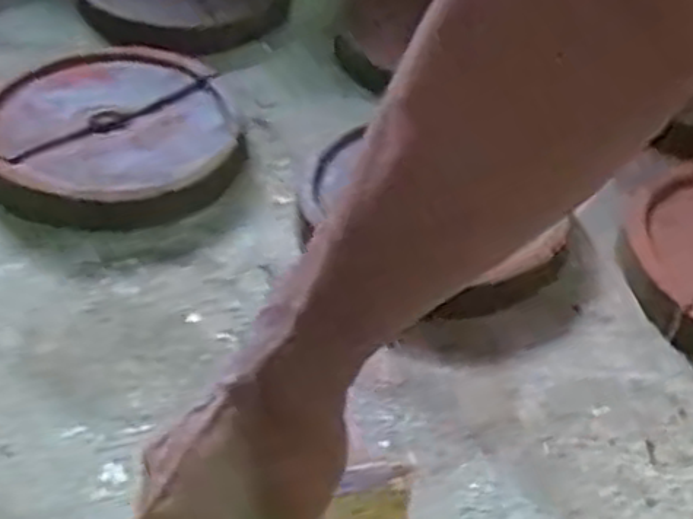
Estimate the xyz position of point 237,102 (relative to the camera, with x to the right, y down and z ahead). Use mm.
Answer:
(-89, -128, 784)

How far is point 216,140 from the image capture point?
2.377 ft

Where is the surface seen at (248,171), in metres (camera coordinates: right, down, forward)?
(-0.074, -0.067, 0.731)

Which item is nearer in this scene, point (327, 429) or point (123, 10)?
point (327, 429)

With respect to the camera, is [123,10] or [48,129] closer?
[48,129]

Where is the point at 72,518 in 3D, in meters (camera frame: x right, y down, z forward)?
(-0.146, 0.138, 0.516)

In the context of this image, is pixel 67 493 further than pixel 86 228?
No

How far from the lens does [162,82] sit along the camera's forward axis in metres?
0.767

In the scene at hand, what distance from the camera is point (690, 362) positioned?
0.611 meters

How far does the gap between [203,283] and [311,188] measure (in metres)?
0.107

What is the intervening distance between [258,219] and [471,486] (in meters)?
0.254

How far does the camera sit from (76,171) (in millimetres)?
687

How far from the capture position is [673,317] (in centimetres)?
62.0

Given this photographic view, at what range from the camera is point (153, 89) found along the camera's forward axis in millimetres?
761

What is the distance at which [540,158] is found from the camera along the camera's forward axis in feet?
0.974

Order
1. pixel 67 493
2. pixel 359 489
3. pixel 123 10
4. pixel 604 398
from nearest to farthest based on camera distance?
pixel 359 489 < pixel 67 493 < pixel 604 398 < pixel 123 10

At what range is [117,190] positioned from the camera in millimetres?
670

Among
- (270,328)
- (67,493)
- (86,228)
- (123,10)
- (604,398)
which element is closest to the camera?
(270,328)

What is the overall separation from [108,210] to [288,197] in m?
0.133

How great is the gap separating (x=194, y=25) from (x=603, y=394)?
0.481 meters

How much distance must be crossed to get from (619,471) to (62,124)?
0.467 metres

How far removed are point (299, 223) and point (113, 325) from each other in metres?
0.154

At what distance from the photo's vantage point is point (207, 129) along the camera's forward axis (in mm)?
730
